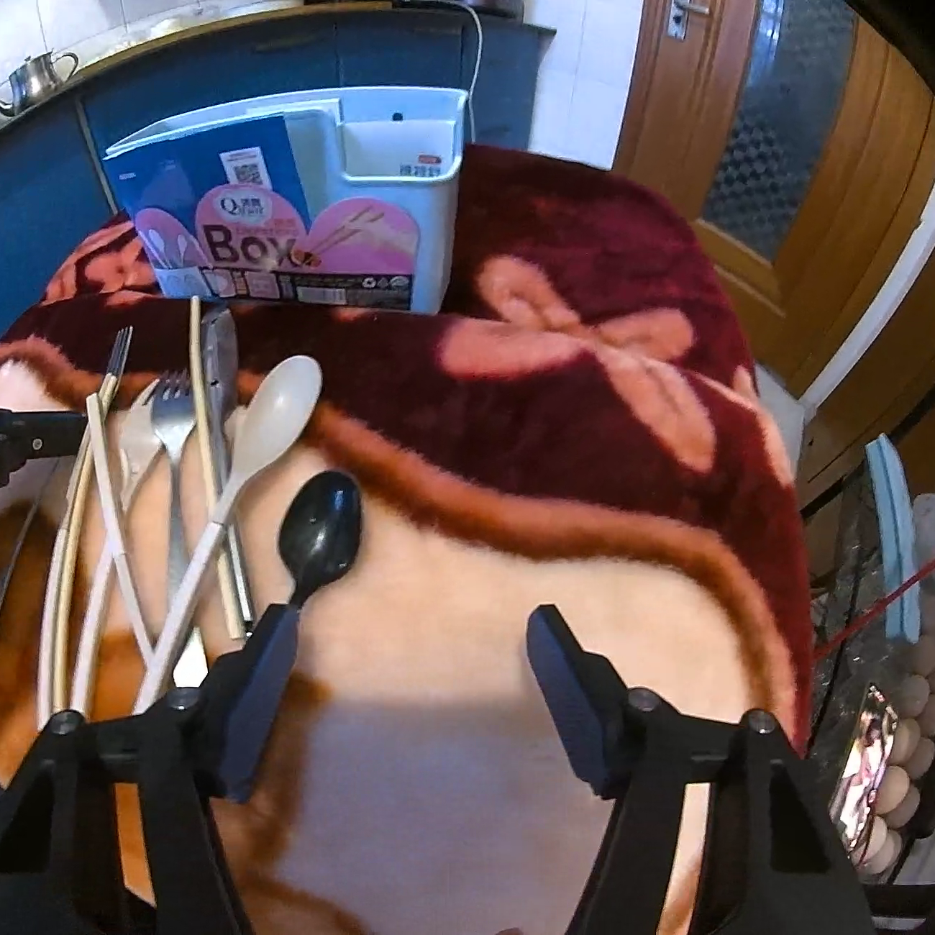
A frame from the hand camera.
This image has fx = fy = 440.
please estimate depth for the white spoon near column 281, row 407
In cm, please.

17.1 centimeters

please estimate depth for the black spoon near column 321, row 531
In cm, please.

14.4 centimeters

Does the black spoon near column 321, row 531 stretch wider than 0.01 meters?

yes

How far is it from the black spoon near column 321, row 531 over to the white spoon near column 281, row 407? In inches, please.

2.3 inches

